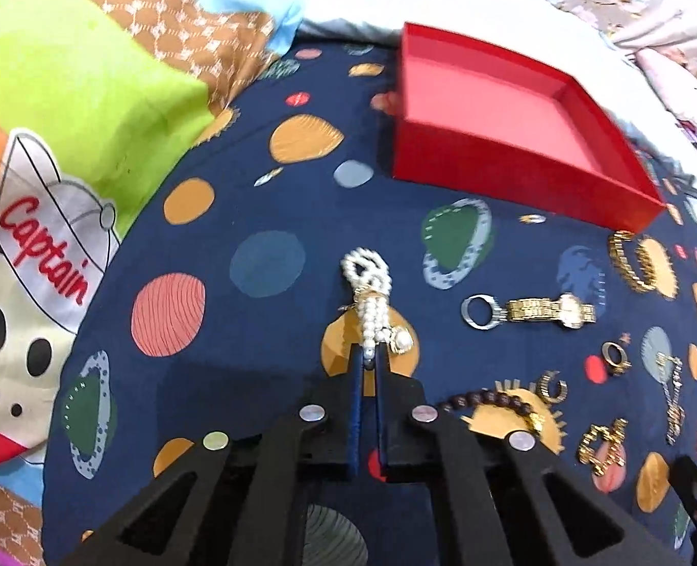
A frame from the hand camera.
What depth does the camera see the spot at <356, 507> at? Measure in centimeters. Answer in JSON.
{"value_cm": 11.2}
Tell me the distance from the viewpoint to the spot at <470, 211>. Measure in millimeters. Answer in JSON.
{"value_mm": 185}
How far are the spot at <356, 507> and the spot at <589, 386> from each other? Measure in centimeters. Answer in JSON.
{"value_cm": 14.9}
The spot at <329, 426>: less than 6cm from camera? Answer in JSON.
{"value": false}
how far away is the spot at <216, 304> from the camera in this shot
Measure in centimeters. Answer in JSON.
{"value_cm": 15.1}
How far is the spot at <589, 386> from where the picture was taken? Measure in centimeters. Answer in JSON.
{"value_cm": 14.0}
